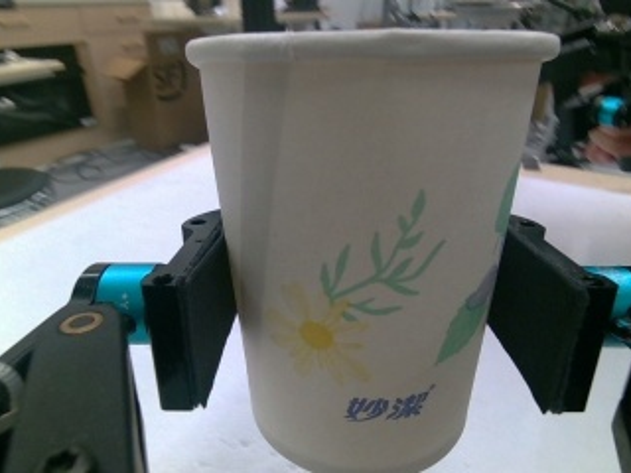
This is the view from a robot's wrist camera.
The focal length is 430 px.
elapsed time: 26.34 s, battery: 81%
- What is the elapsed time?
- The elapsed time is 26.34 s.
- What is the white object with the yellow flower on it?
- It is a paper cup.
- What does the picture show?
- The picture shows a gripper holding a white paper cup decorated with a yellow flower and green leaves over a white table.
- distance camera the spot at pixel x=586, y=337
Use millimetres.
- Roughly 68 mm
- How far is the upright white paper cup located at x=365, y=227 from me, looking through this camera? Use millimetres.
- Roughly 62 mm
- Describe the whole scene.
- A paper cup with a floral print is held between the two black jaws of a gripper above a white tabletop. The gripper has bright blue metallic parts on its sides. In the blurry background there are a cardboard box, cabinets and other equipment.
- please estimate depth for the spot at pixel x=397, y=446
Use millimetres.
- Roughly 85 mm
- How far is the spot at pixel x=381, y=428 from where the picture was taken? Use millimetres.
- Roughly 82 mm
